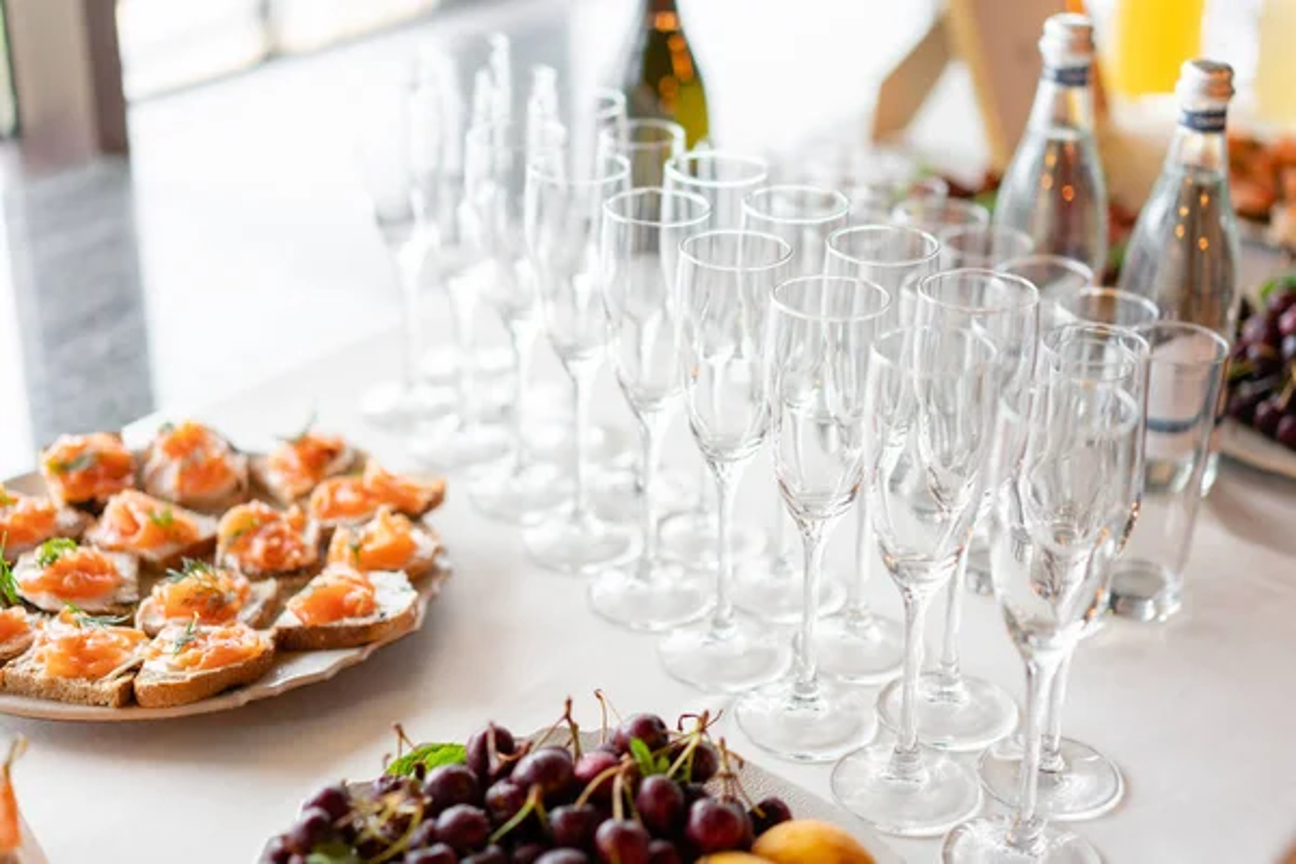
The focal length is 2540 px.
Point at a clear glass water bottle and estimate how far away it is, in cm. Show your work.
Location: (1059, 154)
Endpoints: (1057, 253), (1063, 14)
Apparent span = sqrt((1063 - 1057)^2 + (253 - 14)^2) = 239 px
Physical span ≈ 13.6 cm
Depth = focal length * physical span / apparent span = 2540 * 13.6 / 239 = 144.5 cm
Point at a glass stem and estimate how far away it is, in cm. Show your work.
Location: (1031, 754)
Endpoints: (1024, 852), (1042, 653)
Apparent span = sqrt((1042 - 1024)^2 + (852 - 653)^2) = 200 px
Physical span ≈ 8.0 cm
Depth = focal length * physical span / apparent span = 2540 * 8.0 / 200 = 101.6 cm
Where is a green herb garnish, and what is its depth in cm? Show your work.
Location: (428, 759)
Endpoints: (387, 767), (467, 750)
Apparent span = sqrt((467 - 387)^2 + (767 - 750)^2) = 82 px
Physical span ≈ 3.2 cm
Depth = focal length * physical span / apparent span = 2540 * 3.2 / 82 = 99.1 cm
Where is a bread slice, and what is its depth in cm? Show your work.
Location: (245, 614)
Endpoints: (137, 621), (277, 603)
Apparent span = sqrt((277 - 137)^2 + (621 - 603)^2) = 141 px
Physical span ≈ 6.4 cm
Depth = focal length * physical span / apparent span = 2540 * 6.4 / 141 = 115.3 cm
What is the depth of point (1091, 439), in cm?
98.4
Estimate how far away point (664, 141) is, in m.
1.334
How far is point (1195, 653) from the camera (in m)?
1.198
